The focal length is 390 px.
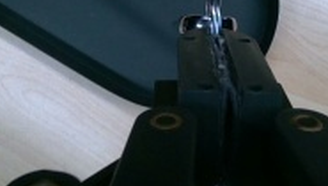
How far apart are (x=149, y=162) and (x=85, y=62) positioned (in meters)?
0.247

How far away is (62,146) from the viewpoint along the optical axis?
314 mm

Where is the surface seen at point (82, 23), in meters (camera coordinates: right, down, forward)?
(-0.063, -0.054, 0.299)

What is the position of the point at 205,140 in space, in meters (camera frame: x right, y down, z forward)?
(0.009, 0.010, 0.084)

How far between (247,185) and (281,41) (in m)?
0.232

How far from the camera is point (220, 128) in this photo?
83mm

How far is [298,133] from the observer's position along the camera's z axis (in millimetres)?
70

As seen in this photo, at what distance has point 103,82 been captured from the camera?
30.0cm

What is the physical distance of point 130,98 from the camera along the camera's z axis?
0.299 meters

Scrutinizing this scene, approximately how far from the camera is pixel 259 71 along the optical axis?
3.39 inches

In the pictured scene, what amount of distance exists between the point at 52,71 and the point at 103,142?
69 mm

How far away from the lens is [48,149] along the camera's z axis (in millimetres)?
315

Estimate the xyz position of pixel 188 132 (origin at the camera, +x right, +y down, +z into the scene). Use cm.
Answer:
(0.5, 0.7, 7.2)

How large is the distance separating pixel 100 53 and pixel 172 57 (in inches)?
2.23

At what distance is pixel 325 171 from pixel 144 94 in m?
0.244

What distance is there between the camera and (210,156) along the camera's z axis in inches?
3.31

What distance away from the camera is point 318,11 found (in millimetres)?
293
